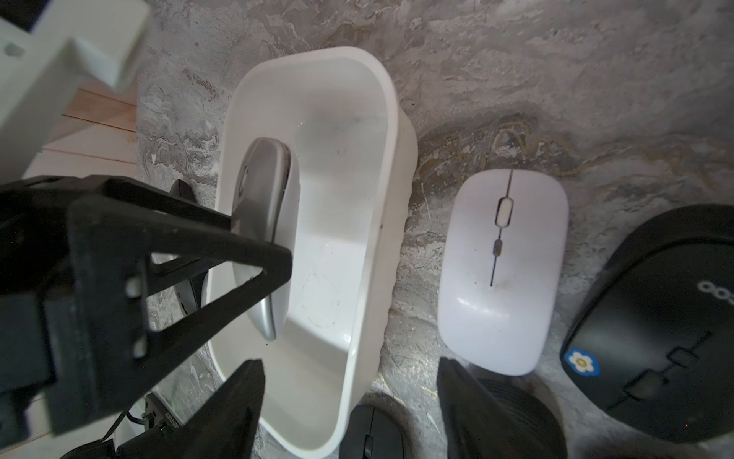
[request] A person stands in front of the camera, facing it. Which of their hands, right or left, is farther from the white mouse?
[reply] Right
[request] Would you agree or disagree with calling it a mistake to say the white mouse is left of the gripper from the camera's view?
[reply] Agree
